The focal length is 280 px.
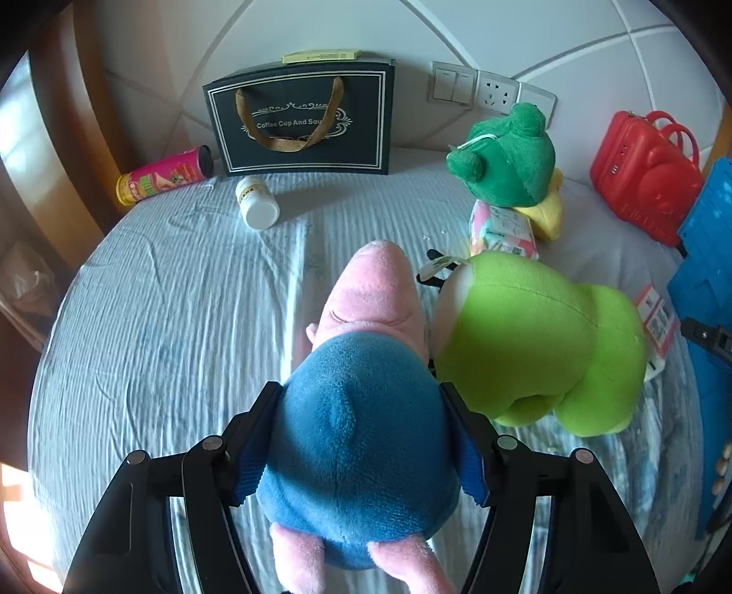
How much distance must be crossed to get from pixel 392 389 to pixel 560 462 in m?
0.061

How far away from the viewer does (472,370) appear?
167mm

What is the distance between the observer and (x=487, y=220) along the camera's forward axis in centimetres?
28.2

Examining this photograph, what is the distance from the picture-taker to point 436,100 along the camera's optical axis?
1.259ft

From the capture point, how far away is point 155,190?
38.8 centimetres

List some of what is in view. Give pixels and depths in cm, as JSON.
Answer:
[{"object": "pink snack tube", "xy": [165, 176], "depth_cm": 36.9}, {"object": "lime-green plush", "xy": [535, 352], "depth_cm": 15.0}, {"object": "dark paper gift bag", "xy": [300, 124], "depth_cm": 33.3}, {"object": "dark green frog plush", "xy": [508, 160], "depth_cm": 23.4}, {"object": "grey-blue bedsheet", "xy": [174, 329], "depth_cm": 25.8}, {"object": "pink pig plush", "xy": [366, 389], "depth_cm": 8.5}]

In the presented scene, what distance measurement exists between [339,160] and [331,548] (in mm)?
443

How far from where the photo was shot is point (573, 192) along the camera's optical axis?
0.425 metres

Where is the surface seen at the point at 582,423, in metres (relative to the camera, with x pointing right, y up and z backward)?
(0.171, -0.087, -0.155)

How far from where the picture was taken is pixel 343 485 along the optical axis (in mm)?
69

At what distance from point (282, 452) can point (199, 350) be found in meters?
0.212

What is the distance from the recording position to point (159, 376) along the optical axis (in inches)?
9.00

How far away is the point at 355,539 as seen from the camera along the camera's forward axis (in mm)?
63

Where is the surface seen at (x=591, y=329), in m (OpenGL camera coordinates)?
(0.158, -0.012, -0.145)

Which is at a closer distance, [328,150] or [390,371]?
[390,371]

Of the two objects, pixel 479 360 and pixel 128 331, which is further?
pixel 128 331

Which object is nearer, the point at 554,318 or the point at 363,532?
the point at 363,532

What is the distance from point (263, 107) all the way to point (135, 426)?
1.418ft
